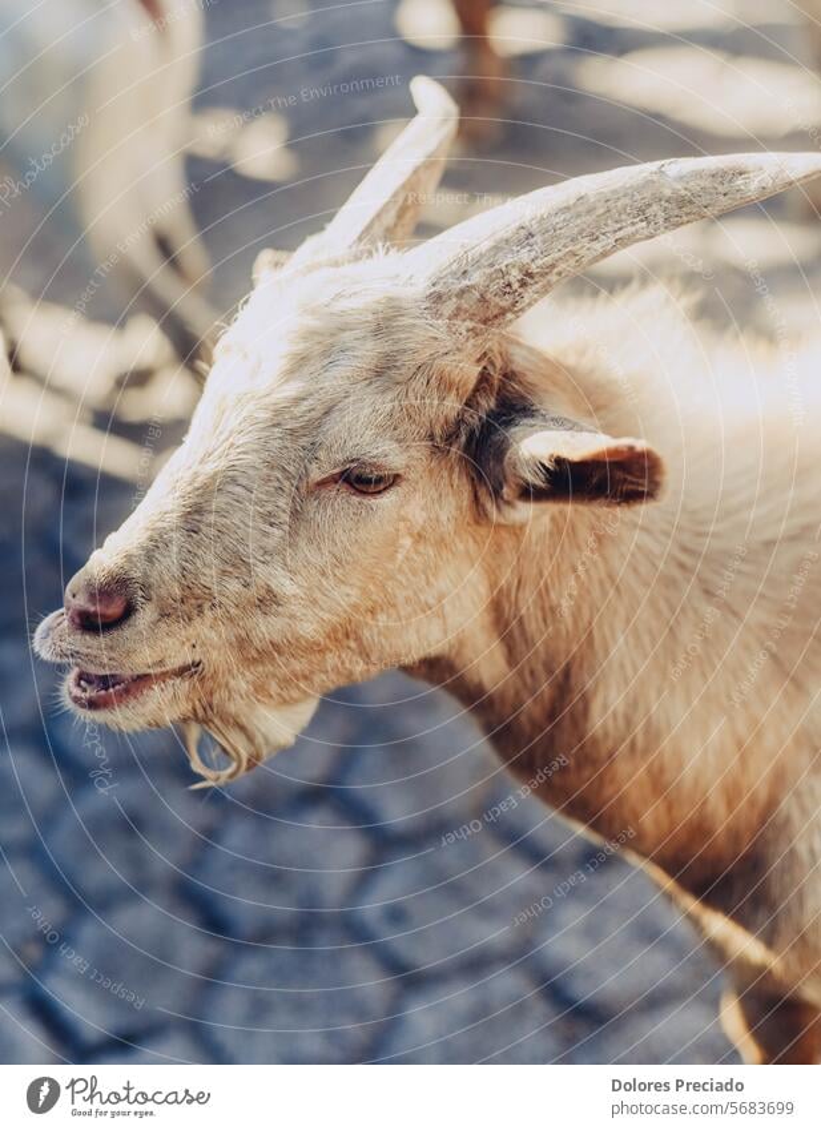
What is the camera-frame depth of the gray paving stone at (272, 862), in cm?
185.8
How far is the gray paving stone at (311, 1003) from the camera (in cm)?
181.5
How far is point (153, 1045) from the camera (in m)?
1.784
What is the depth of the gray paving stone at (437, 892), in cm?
184.9
